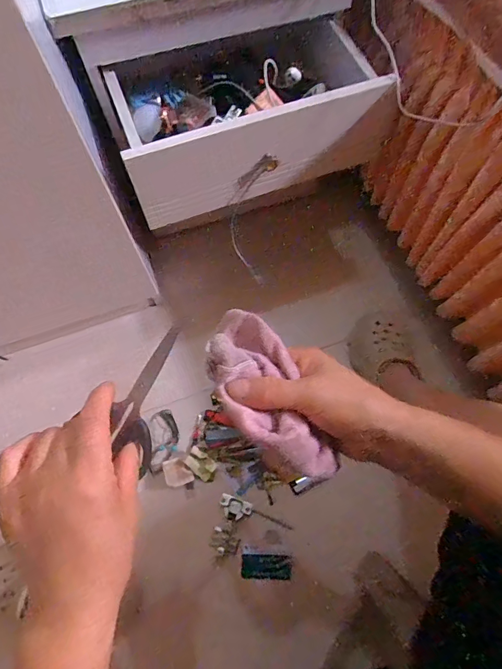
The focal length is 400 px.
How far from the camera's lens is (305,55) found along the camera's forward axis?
2.156 feet

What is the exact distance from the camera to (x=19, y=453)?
0.264 m

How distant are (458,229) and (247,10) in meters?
0.500

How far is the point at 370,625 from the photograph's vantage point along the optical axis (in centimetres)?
62.6

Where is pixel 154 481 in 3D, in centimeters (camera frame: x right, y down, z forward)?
(-18.2, 27.7, 74.9)

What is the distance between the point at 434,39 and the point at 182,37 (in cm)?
39.4

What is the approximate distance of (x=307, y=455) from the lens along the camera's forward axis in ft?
0.848

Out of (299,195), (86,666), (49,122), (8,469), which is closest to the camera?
(86,666)

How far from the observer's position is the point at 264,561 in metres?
0.701

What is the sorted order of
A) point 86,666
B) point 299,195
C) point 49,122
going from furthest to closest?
point 49,122
point 299,195
point 86,666

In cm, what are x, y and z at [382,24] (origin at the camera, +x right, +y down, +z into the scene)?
(22.4, -52.5, 67.5)

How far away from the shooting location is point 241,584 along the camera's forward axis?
0.693 metres

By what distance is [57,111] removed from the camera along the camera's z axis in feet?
2.465

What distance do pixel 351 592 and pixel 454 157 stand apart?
0.721 m

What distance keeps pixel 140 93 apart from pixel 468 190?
57.4 cm

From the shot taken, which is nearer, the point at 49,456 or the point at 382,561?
the point at 49,456

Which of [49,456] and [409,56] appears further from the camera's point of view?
[409,56]

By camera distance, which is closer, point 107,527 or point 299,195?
point 107,527

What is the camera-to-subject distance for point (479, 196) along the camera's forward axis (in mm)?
624

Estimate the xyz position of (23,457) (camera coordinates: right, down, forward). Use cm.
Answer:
(-15.0, 8.1, 26.1)

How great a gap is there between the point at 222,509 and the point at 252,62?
790 mm

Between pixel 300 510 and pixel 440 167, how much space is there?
63.8cm

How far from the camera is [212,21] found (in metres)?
0.631
